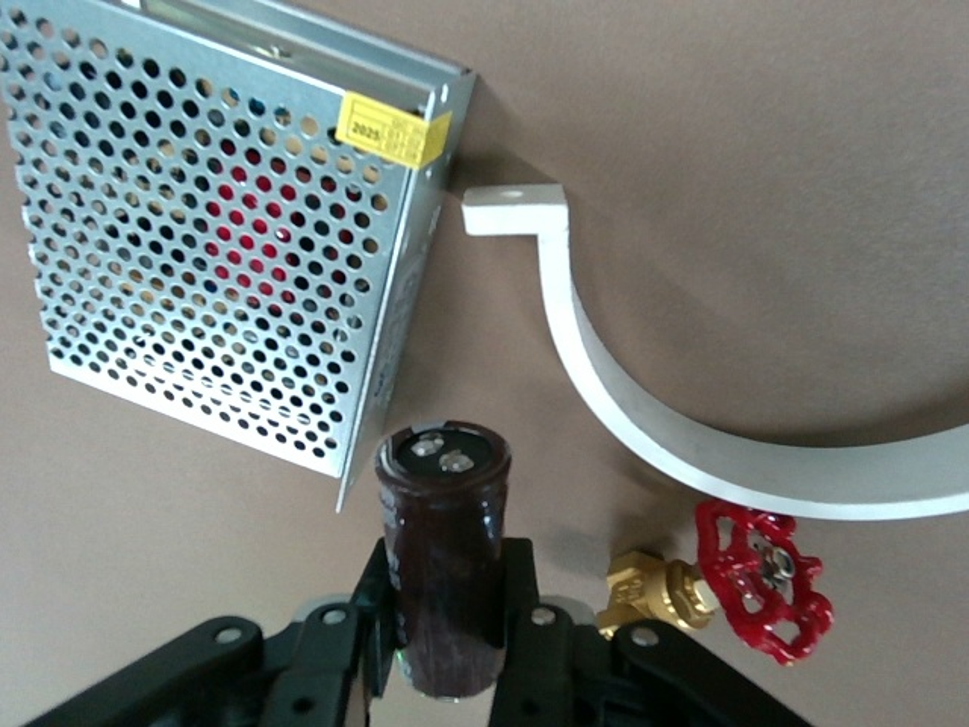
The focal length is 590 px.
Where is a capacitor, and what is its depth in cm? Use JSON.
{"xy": [442, 553], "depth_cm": 12.0}
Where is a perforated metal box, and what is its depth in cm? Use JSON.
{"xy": [214, 227], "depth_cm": 14.1}
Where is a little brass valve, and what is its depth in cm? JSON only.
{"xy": [730, 577], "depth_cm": 16.5}
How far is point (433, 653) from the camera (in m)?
0.13
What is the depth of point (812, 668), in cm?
23.4
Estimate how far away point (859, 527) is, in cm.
19.4
